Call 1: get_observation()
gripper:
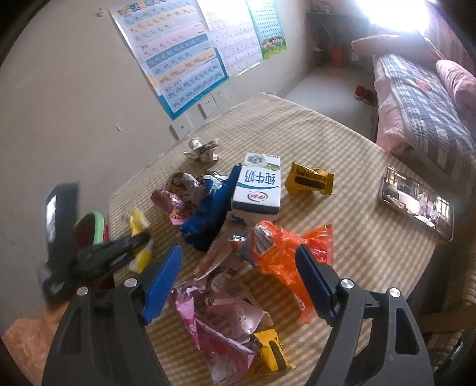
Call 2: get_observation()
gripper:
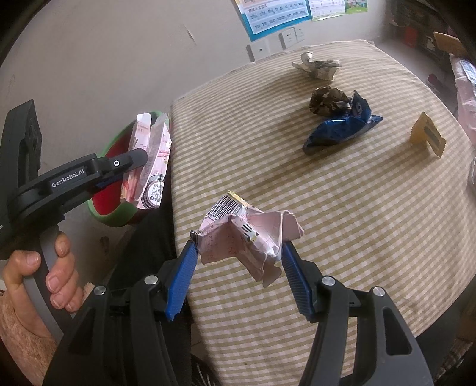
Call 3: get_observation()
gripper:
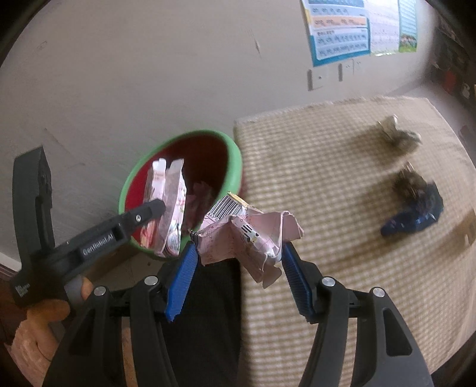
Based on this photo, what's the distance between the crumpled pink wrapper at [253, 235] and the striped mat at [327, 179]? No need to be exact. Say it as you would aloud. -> eighteen centimetres
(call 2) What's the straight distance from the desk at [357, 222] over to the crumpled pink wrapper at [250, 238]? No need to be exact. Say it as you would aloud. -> thirteen centimetres
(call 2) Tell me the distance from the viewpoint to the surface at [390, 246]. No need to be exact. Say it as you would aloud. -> fourteen centimetres
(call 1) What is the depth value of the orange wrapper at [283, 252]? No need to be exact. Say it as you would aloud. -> fifteen centimetres
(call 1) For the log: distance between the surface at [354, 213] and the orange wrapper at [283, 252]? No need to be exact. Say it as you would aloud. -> fourteen centimetres
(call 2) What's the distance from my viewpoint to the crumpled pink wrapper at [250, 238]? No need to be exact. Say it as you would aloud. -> ten centimetres
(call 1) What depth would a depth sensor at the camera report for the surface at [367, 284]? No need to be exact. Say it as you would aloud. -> sixteen centimetres
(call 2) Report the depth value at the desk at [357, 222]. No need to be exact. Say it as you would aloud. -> sixteen centimetres
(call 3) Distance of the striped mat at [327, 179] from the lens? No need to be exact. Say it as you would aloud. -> twenty-three centimetres
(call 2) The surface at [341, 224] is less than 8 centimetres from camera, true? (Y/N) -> N
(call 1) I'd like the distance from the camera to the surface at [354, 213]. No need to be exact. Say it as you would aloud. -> twenty-one centimetres
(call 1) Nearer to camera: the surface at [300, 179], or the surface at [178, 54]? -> the surface at [300, 179]
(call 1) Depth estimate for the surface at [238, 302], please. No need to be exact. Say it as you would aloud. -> seventeen centimetres
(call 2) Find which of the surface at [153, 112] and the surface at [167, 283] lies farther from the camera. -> the surface at [153, 112]
